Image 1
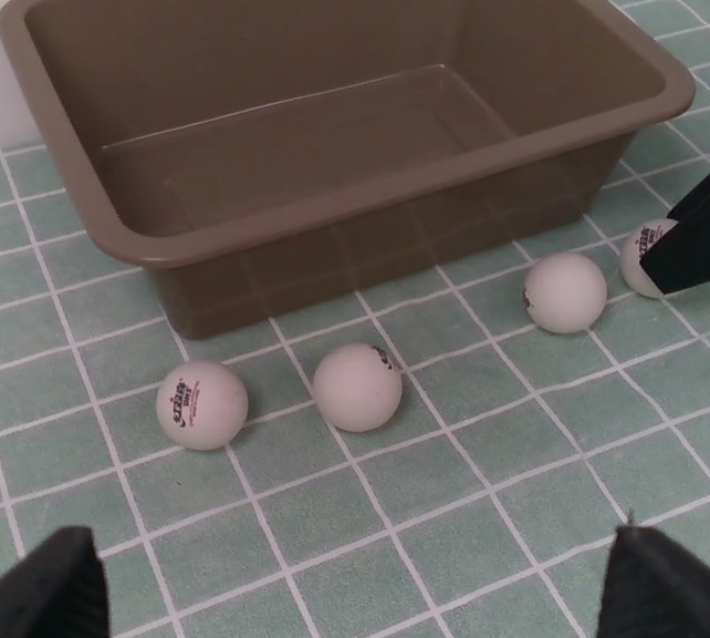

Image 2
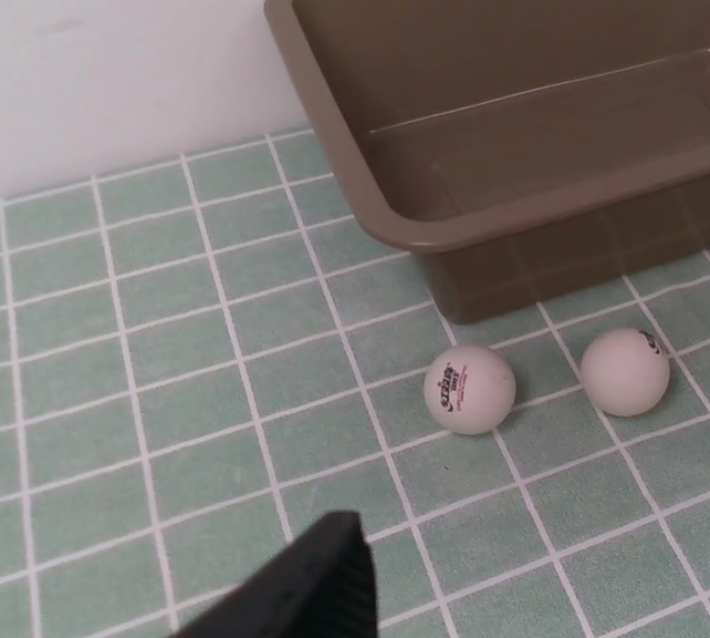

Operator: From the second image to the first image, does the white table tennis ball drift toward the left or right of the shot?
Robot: left
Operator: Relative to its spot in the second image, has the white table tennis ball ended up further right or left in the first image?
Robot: left
